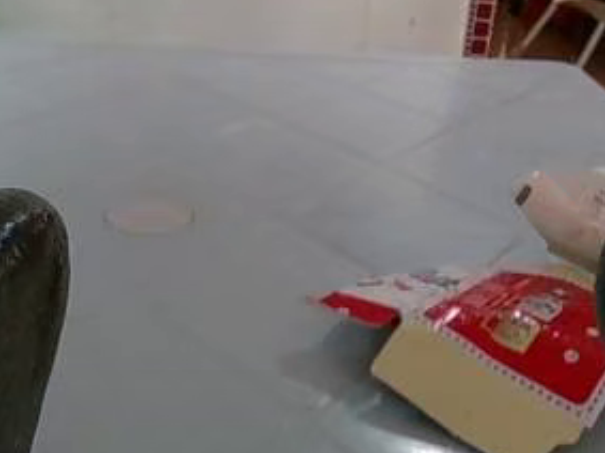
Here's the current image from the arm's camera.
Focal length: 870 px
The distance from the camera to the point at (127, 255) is 42.9 cm.
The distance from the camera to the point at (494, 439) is 31.6 cm.
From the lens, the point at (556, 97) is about 80.6 cm away.
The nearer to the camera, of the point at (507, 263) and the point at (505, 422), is the point at (505, 422).
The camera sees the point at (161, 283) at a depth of 40.7 cm.
